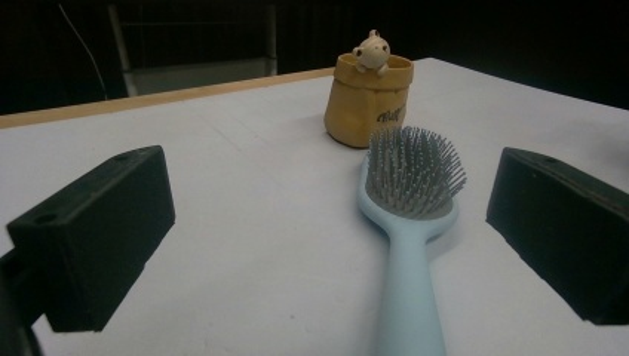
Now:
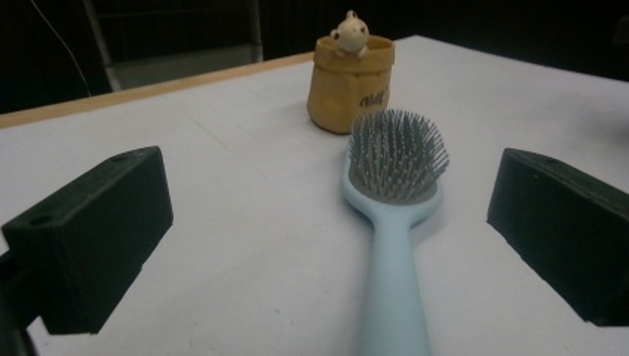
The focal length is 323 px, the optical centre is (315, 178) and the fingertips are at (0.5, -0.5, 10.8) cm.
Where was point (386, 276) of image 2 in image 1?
[404, 287]
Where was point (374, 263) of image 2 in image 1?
[391, 274]
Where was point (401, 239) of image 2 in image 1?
[417, 252]
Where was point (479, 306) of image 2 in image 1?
[494, 322]
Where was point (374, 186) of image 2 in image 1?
[391, 199]
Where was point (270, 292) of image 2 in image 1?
[285, 298]
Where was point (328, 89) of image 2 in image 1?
[347, 104]
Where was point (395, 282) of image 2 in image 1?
[413, 293]
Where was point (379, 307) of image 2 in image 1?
[396, 317]
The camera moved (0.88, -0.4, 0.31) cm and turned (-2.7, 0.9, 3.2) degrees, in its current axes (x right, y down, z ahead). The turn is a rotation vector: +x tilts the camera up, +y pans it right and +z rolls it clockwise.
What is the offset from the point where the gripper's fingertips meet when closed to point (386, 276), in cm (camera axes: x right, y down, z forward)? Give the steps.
Match in image 1: (404, 287)
Lens distortion: small
Corrected for the turn = (404, 287) rotated by (2.7, -0.9, -3.2) degrees = (403, 265)
Parallax in x = 403 − 386 = 17 px
Pixels from centre = 403 − 315 = 88 px
Depth = (focal length × move right − pixels from centre × move ahead) ÷ parallax = (323 × 0.88 − 88 × 0.31) ÷ 17 = (284.24 − 27.28) ÷ 17 = 256.96 ÷ 17 = 15.1 cm
Right of the camera = (x − centre x) × depth ÷ focal length = (386 − 315) × 15.1 ÷ 323 = 3.3 cm
Down from the camera = (y − centre y) × depth ÷ focal length = (276 − 178) × 15.1 ÷ 323 = 4.6 cm
From the fingertips = (right, down, depth) − fingertips = (3.3, 4.6, 15.1) − (0.5, -0.5, 10.8) = (2.8, 5.1, 4.3) cm
Between the fingers? no
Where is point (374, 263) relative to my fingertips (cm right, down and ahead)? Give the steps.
Match in image 1: (391, 274)
Lens distortion: small
Corrected for the turn = (391, 274) rotated by (2.7, -0.9, -3.2) degrees = (389, 253)
Parallax in x = 389 − 374 = 15 px
Pixels from centre = 389 − 315 = 74 px
Depth = (focal length × move right − pixels from centre × move ahead) ÷ parallax = (323 × 0.88 − 74 × 0.31) ÷ 15 = (284.24 − 22.94) ÷ 15 = 261.3 ÷ 15 = 17.4 cm
Right of the camera = (x − centre x) × depth ÷ focal length = (374 − 315) × 17.4 ÷ 323 = 3.2 cm
Down from the camera = (y − centre y) × depth ÷ focal length = (263 − 178) × 17.4 ÷ 323 = 4.6 cm
From the fingertips = (right, down, depth) − fingertips = (3.2, 4.6, 17.4) − (0.5, -0.5, 10.8) = (2.7, 5.1, 6.6) cm
Between the fingers? no
